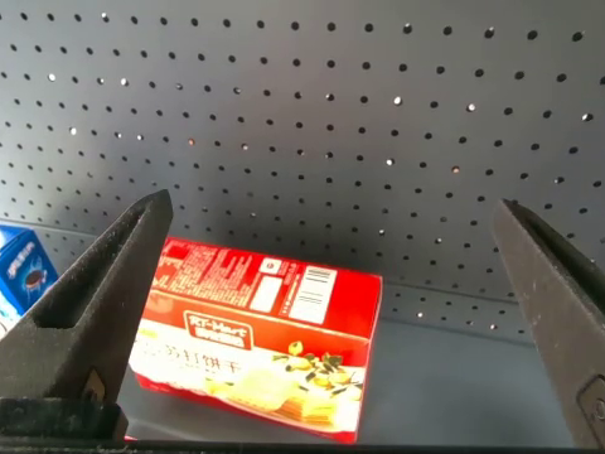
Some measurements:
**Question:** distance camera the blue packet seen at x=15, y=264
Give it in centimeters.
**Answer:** 34.2 cm

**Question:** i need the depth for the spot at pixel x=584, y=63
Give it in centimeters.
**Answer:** 25.6 cm

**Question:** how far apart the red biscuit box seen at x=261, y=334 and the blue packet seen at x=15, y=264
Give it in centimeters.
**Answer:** 22.9 cm

